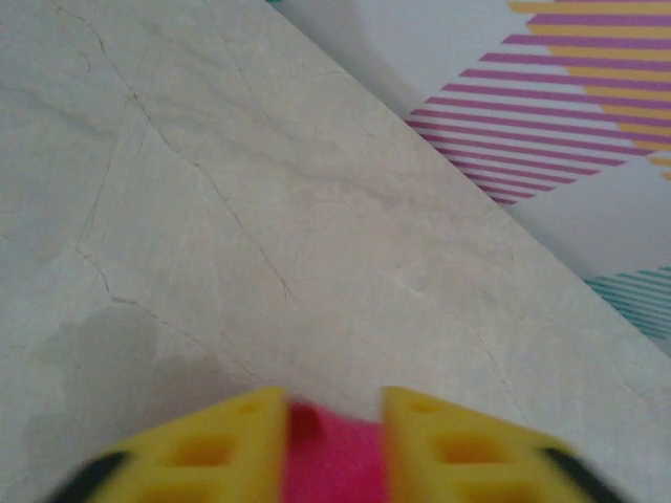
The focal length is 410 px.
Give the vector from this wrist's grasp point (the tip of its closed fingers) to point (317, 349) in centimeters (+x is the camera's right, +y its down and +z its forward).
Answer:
(-0.6, 0.7, 8.7)

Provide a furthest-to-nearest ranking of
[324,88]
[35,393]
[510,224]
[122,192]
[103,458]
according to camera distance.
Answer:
[510,224], [324,88], [122,192], [35,393], [103,458]

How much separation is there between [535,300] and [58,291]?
246 mm

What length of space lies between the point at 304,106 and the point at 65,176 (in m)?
0.108

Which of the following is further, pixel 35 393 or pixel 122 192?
pixel 122 192

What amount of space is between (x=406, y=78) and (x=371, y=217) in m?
0.075

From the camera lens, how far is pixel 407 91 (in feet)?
0.712

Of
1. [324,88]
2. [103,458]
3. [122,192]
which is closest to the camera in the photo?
[103,458]

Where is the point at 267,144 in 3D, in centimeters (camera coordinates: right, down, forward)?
(-2.8, -4.9, 18.7)

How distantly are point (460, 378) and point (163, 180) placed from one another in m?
0.172

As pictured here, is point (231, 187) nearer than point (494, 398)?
Yes

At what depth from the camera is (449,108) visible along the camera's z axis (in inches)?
8.47

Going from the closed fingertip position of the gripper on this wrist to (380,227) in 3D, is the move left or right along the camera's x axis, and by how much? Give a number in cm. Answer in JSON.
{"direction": "right", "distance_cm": 2.5}

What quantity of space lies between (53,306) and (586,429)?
11.47 inches

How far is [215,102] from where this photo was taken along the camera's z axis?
0.179 m

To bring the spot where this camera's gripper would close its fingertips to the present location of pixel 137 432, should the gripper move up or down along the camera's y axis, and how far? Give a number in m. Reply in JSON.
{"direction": "down", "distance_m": 0.028}

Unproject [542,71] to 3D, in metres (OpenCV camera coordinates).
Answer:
(0.093, -0.079, 0.178)

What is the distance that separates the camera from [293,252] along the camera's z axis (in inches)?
7.21

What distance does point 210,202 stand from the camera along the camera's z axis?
0.558 ft

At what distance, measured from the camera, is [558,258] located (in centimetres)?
27.5

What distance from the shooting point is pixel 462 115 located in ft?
0.707

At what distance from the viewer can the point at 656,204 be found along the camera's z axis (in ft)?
0.687

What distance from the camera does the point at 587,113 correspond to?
0.185 m

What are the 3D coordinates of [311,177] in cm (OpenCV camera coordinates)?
(-0.8, -3.6, 19.4)

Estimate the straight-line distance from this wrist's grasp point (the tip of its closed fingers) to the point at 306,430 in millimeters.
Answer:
75

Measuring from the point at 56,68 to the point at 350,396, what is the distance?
0.579ft

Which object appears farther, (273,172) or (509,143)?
(509,143)
